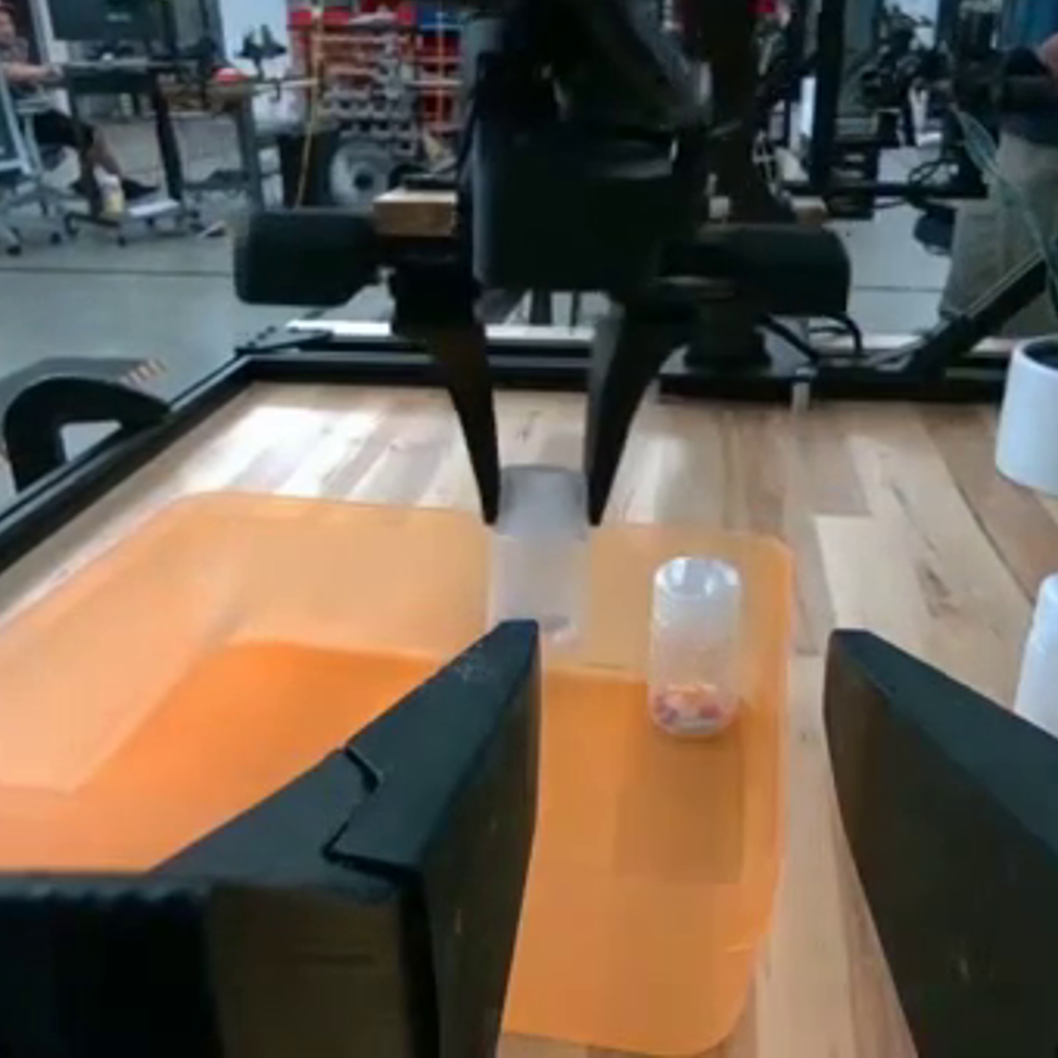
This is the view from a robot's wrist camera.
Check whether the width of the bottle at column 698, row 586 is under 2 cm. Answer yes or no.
No
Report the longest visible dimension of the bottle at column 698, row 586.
About 6.7 cm
